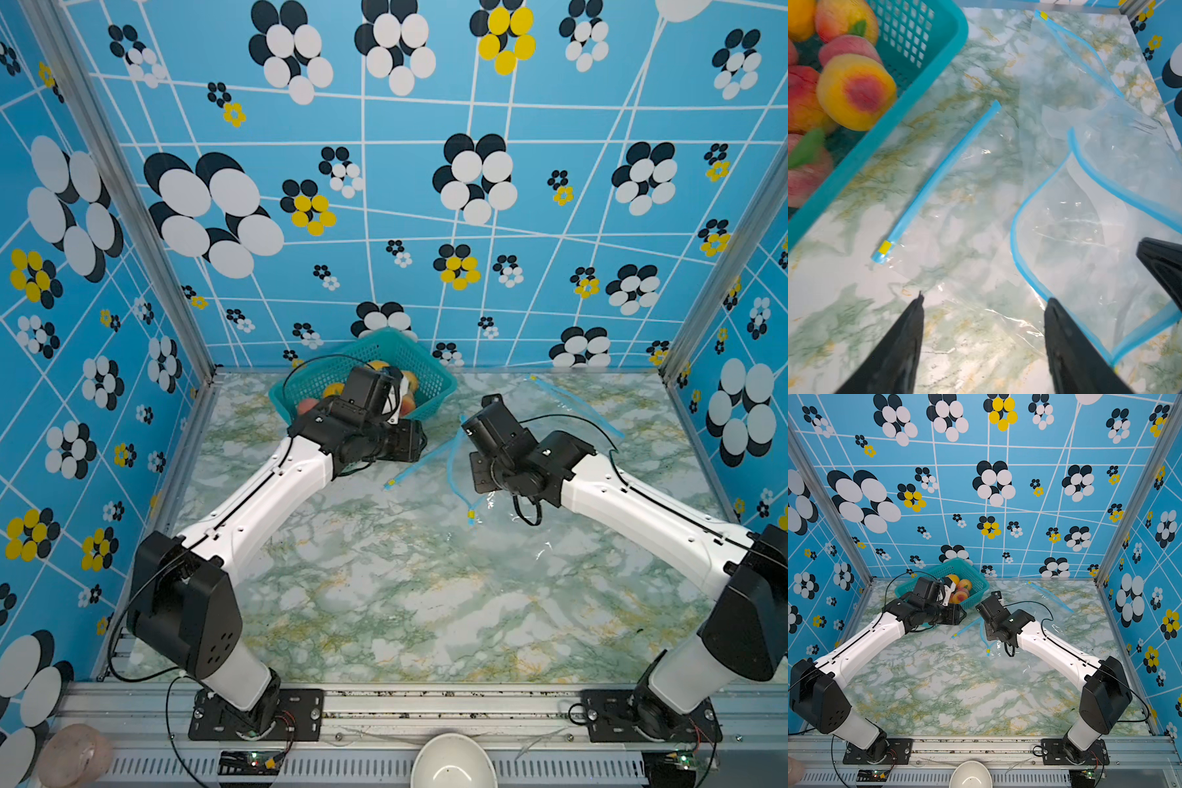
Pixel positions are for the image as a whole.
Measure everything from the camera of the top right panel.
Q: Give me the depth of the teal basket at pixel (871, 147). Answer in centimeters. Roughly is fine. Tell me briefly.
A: Its depth is about 19 cm.
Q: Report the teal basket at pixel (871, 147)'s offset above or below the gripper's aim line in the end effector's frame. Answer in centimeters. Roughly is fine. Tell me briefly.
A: Should be 3 cm up.
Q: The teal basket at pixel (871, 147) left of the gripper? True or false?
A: True
